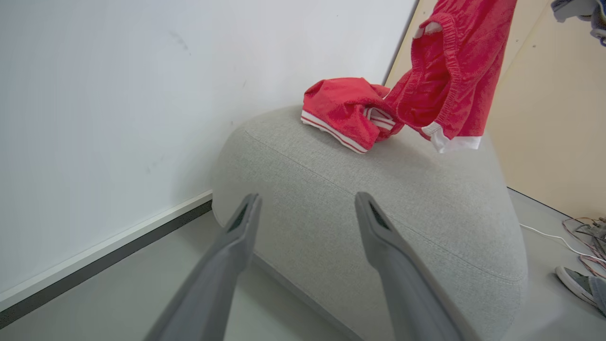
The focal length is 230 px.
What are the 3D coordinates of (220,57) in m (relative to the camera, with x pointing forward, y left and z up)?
(0.459, 0.166, 0.248)

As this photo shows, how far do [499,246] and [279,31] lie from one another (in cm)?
61.1

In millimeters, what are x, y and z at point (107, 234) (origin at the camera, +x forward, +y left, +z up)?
(441, 386, -107)

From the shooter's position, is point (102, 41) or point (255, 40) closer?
point (102, 41)

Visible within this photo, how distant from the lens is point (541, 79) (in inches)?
43.03

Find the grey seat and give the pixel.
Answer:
(378, 199)

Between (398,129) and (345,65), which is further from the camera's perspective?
(345,65)

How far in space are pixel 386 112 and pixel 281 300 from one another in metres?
0.447

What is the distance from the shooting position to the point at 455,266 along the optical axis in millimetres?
291

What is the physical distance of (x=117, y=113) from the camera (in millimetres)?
354

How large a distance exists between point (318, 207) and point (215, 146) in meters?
0.348

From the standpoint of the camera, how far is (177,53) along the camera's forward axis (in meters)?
0.386

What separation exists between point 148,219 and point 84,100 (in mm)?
284

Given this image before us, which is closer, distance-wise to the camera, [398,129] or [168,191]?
[398,129]

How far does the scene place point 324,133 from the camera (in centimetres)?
41.7

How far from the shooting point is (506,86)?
1.179 m

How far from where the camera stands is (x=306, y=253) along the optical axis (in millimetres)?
381

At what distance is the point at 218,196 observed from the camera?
47.1 centimetres
